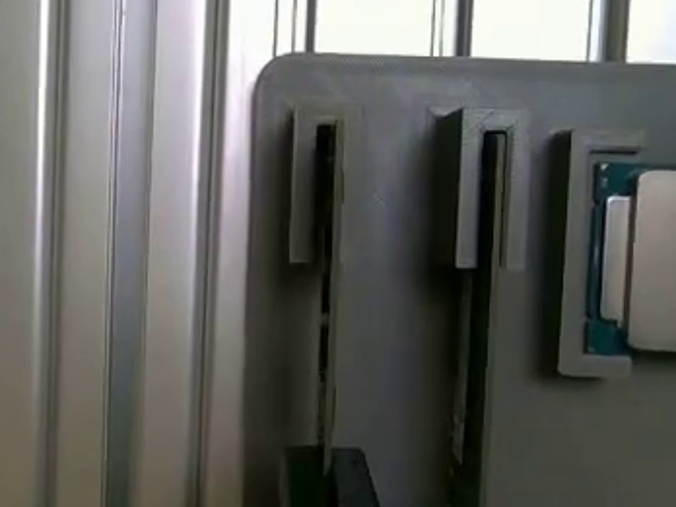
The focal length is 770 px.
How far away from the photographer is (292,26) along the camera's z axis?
19.3 centimetres

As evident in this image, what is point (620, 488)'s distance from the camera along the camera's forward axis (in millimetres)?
200

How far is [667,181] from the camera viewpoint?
0.182 m

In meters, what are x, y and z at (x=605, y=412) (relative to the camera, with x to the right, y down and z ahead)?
(0.066, 0.040, 0.199)

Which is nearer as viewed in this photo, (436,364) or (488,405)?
(488,405)

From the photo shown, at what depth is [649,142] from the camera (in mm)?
196

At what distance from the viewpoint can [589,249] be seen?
0.185 m

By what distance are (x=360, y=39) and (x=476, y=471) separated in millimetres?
107

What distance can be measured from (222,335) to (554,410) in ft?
0.281

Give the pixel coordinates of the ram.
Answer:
[325,282]

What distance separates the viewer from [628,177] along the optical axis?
0.184m

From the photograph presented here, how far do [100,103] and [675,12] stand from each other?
14.7 cm

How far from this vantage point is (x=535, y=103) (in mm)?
193

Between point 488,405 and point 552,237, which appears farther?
point 552,237

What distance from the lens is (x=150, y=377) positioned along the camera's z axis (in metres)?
0.194

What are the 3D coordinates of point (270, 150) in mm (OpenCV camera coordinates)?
(-17, -26, 190)

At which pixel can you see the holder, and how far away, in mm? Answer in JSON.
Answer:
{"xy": [385, 362], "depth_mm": 193}

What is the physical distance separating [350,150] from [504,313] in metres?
0.055
